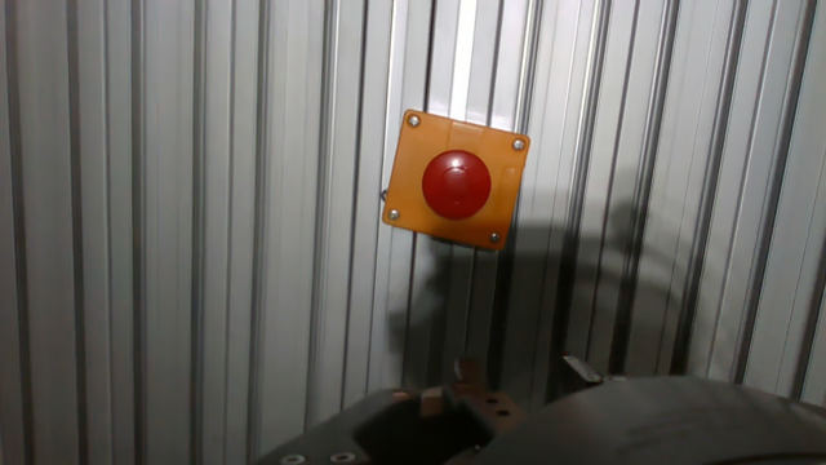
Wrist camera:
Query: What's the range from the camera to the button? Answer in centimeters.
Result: ~33.4 centimeters
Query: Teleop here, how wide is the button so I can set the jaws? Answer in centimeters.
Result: ~3.9 centimeters
